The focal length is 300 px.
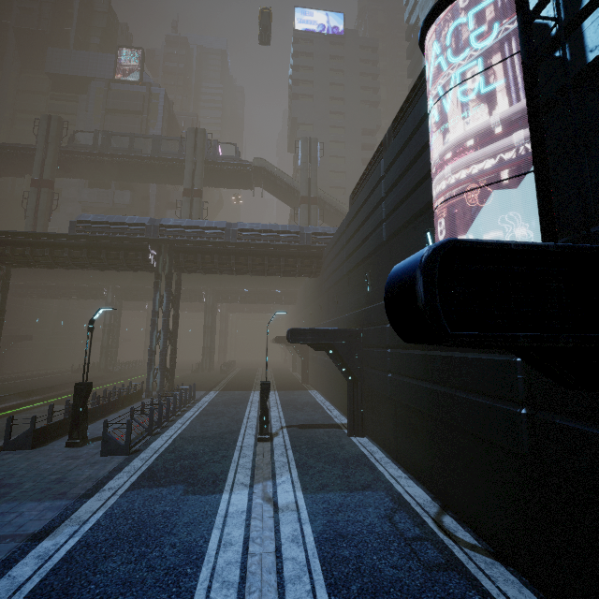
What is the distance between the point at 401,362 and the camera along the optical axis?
400 inches

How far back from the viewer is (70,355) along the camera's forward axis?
177 ft

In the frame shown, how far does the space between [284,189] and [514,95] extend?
36513mm

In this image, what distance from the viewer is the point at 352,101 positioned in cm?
5669

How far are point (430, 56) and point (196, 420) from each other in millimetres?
17715

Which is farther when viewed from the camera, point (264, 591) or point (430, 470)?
point (430, 470)

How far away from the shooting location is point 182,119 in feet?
227

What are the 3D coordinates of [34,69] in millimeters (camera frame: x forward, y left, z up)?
(62594, 55454, 48021)

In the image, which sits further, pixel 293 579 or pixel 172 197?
pixel 172 197

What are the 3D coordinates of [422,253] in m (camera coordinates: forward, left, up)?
(2.04, -0.84, 0.32)

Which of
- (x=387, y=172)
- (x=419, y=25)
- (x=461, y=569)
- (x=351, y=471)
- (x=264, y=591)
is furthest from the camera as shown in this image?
(x=419, y=25)

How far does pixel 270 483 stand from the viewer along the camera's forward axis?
906cm

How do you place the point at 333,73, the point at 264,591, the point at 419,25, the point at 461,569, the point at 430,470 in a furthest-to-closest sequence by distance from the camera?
the point at 333,73 → the point at 419,25 → the point at 430,470 → the point at 461,569 → the point at 264,591

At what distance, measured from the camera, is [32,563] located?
5.73 m

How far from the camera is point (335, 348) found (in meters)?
14.0

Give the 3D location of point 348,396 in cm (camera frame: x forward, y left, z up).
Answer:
(1397, -229, -452)

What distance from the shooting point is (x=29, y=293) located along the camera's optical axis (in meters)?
40.9

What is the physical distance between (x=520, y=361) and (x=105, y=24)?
10213cm

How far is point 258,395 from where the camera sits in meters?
24.5

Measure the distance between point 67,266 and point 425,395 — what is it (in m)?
27.8

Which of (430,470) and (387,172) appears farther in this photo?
(387,172)

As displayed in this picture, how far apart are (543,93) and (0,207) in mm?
78518

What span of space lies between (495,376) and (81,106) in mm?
73320
